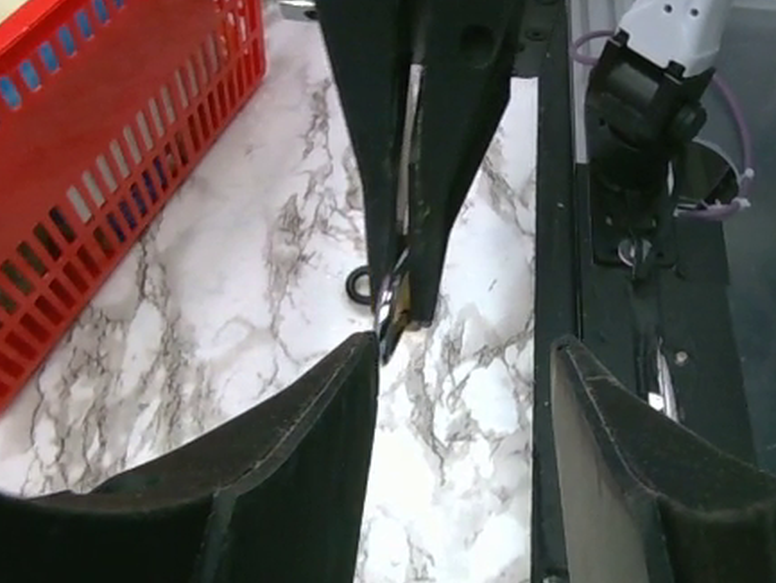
i need the depth for the red basket located at (65, 122)
In m, please. 0.422m, roughly.
Side offset from my fingertips to the red basket located at (65, 122) in m? 0.254m to the left.
